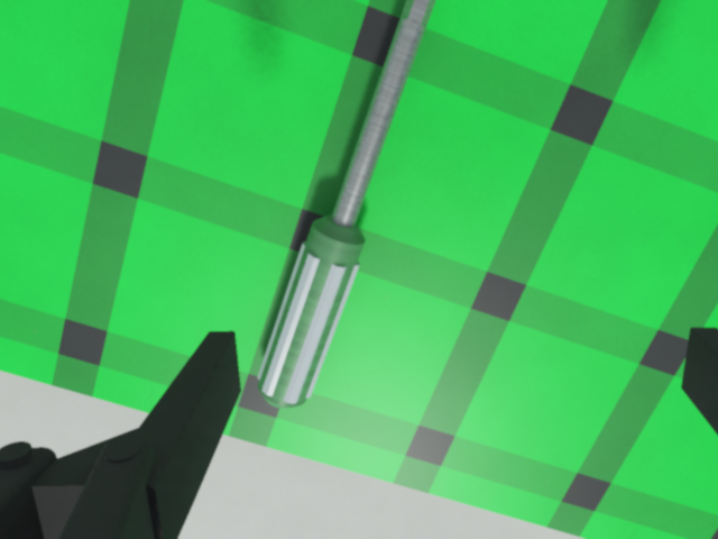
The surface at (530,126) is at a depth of nineteen centimetres.
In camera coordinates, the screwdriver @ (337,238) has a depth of eighteen centimetres.
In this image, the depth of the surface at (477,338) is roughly twenty-one centimetres.
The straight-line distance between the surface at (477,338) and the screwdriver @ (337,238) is six centimetres.
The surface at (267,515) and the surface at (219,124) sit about fourteen centimetres from each other.
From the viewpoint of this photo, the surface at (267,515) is twenty-four centimetres away.
